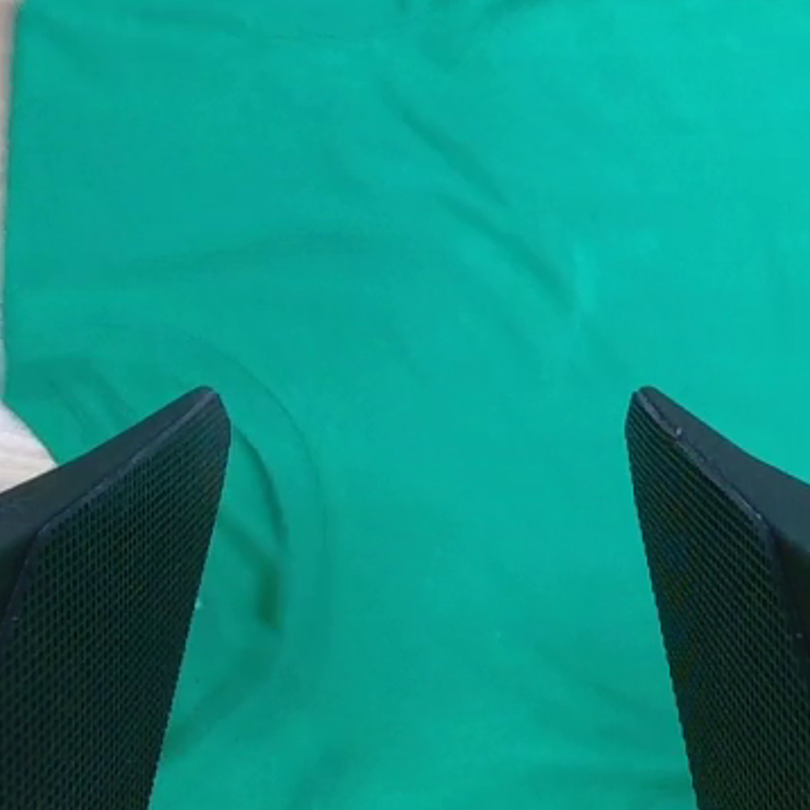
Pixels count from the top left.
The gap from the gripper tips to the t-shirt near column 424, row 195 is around 26.6 cm.
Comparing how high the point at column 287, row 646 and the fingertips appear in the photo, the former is lower.
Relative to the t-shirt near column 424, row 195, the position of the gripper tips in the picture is lower.
